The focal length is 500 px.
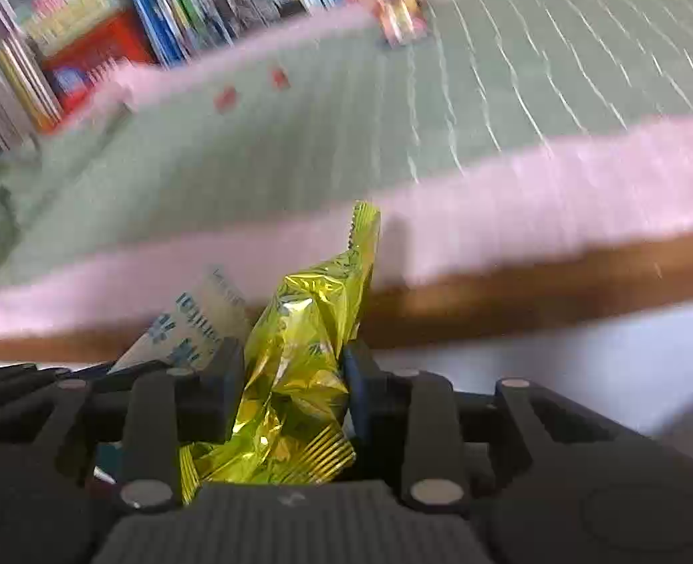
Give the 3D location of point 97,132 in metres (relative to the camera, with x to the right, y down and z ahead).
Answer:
(-0.346, -0.205, 0.608)

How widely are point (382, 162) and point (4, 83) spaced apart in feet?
2.409

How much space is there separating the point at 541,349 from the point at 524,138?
145 mm

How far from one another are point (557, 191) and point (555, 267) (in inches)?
2.04

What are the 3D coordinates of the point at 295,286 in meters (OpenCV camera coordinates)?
(-0.014, 0.001, 0.140)

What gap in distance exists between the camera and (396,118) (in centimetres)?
37.1

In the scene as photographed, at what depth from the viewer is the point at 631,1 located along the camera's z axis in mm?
382

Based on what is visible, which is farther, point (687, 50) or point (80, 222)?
point (80, 222)

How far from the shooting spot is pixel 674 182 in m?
0.229

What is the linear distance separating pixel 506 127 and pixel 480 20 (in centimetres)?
21.5

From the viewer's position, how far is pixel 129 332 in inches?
12.64

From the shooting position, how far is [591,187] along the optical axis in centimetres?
25.3

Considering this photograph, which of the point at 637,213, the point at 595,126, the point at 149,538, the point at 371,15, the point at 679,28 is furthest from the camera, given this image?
the point at 371,15

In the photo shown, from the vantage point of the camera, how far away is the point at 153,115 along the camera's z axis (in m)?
0.604

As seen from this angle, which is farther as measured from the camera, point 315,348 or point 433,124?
point 433,124

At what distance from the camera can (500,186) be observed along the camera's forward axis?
28.1cm

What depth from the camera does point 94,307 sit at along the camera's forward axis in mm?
345

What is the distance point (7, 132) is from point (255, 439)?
2.645 ft

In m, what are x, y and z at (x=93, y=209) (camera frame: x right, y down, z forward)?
(-0.260, -0.071, 0.463)

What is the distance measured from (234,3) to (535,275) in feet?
2.367

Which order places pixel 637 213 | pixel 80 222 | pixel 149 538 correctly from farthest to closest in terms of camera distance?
pixel 80 222
pixel 637 213
pixel 149 538

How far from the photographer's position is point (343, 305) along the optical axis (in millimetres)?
139
